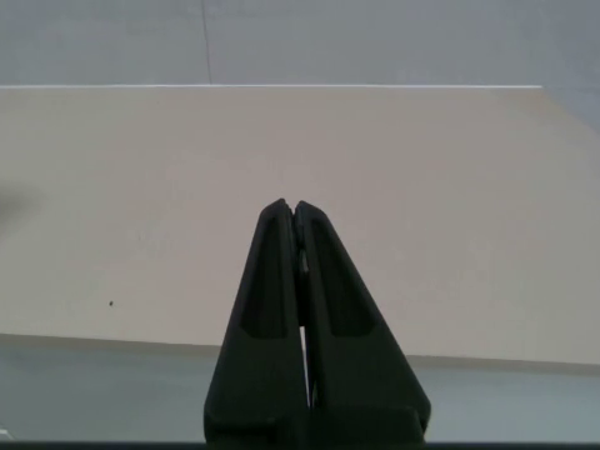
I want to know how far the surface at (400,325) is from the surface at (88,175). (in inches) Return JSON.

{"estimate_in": 14.7}

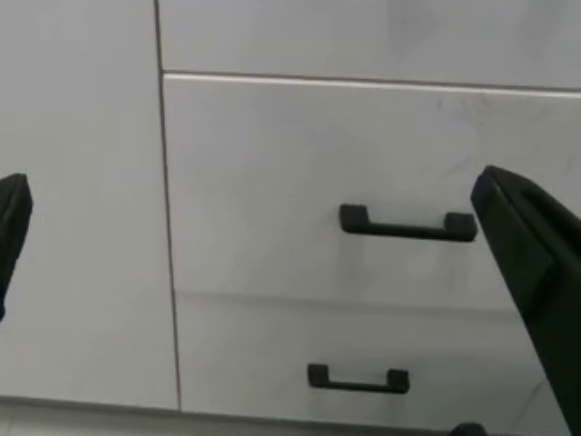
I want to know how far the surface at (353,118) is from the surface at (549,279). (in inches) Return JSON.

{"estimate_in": 11.9}

